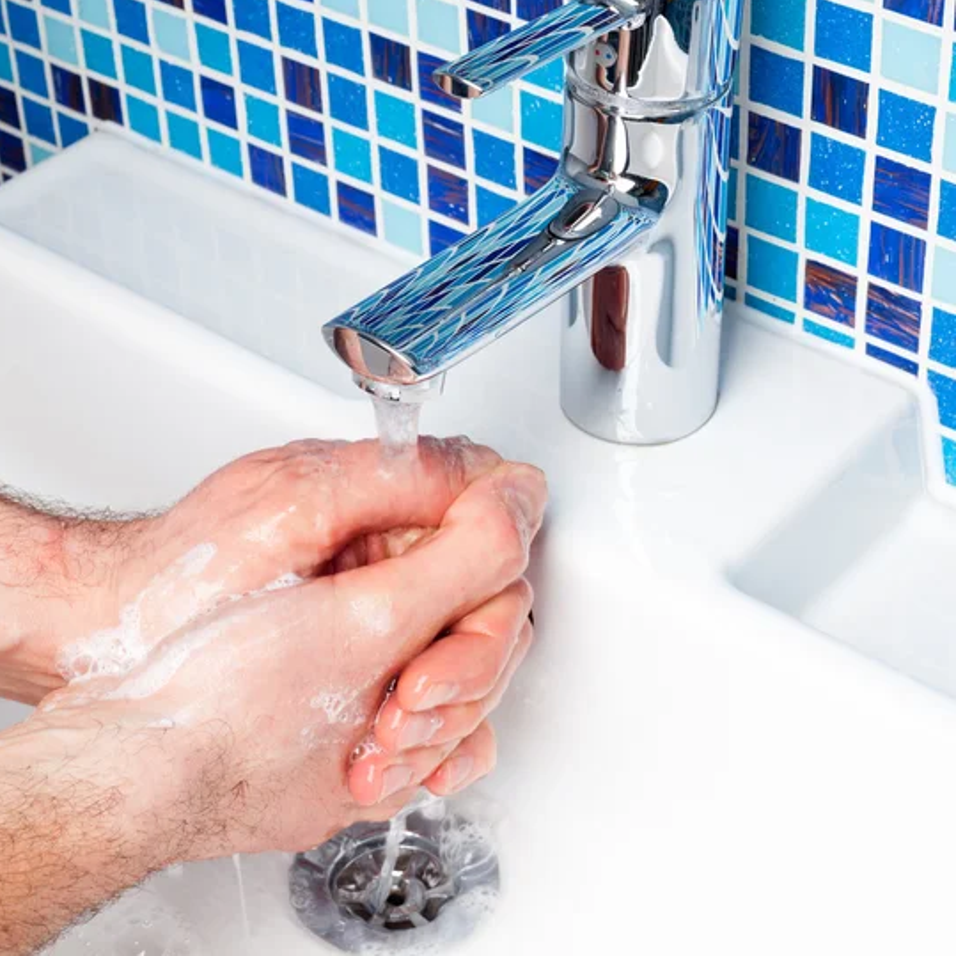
Estimate the distance between the camera and the chrome faucet. Report lengths in centimetres. Round it. Digits only. Answer: 80
I need to know which is nearer the camera, the metal drain cover or the faucet spout. Answer: faucet spout
what depth is the faucet lever handle at
Report lengths in centimetres. Round it. Digits only. Answer: 74
